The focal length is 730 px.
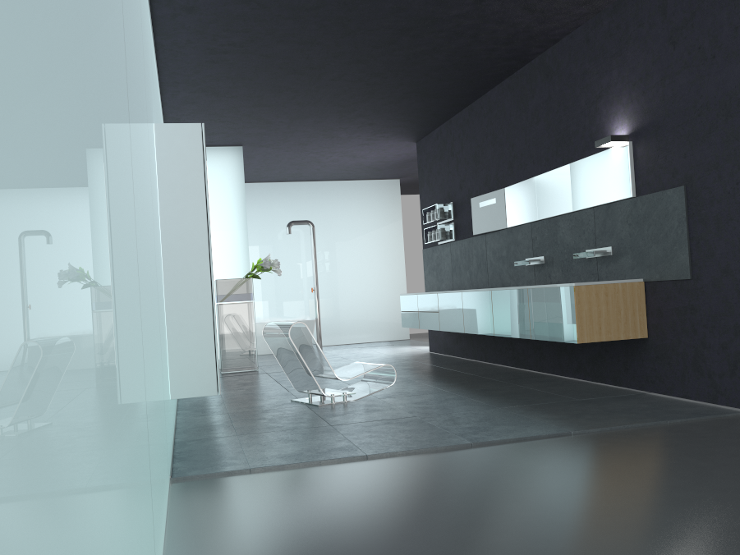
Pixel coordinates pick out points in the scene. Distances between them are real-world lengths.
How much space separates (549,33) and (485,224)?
2.97 meters

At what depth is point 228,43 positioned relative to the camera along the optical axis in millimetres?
7548

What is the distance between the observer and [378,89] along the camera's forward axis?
963 cm

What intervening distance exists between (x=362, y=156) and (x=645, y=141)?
25.9 feet

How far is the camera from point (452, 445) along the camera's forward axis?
5.11 m

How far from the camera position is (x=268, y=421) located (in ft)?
21.6

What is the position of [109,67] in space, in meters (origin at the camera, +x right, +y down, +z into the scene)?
(-0.71, -0.57, 1.98)

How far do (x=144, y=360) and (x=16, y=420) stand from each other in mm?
2095

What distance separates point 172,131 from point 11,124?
17.6 ft

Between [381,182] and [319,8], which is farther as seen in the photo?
[381,182]

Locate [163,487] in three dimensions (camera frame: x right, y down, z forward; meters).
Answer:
(-1.06, 1.08, 3.70)

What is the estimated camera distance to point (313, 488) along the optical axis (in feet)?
13.9

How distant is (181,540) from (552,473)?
2140 mm

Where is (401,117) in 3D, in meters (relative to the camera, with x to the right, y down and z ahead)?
(0.48, -2.45, 11.24)

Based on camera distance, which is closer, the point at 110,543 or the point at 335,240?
the point at 110,543

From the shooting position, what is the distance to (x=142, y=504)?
2.20 meters

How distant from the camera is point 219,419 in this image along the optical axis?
22.5ft

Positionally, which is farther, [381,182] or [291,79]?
[381,182]

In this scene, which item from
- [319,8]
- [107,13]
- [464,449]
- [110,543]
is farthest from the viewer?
[319,8]

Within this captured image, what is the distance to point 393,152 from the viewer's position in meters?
13.9

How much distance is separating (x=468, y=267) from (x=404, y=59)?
3.69 m

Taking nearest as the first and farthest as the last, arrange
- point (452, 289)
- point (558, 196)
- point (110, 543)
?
point (110, 543), point (558, 196), point (452, 289)

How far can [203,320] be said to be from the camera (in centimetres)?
586
